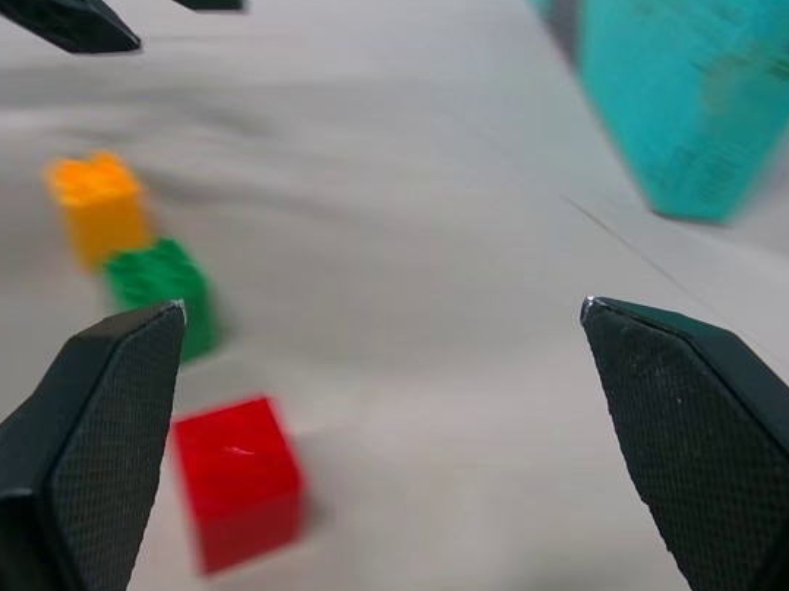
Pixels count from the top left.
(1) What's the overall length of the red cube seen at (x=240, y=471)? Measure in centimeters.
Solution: 4.2 cm
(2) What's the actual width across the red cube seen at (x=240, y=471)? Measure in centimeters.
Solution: 2.7 cm
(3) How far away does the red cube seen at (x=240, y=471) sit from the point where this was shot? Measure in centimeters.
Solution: 14.3 cm
